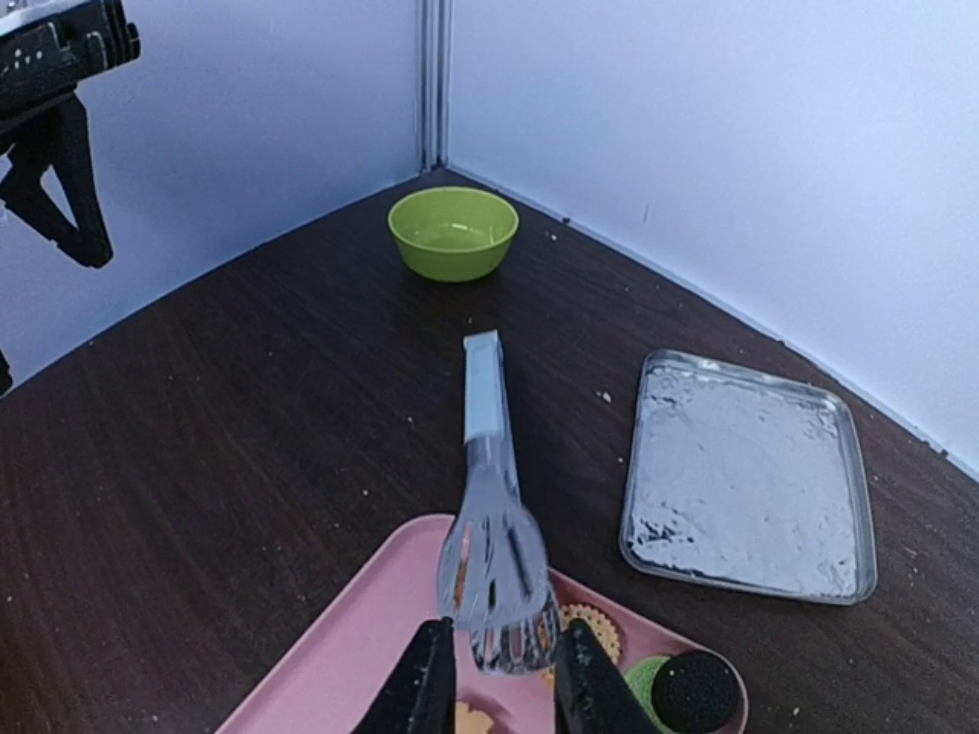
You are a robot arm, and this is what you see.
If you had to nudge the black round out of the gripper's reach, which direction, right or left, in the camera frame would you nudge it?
right
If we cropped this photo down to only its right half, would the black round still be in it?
yes
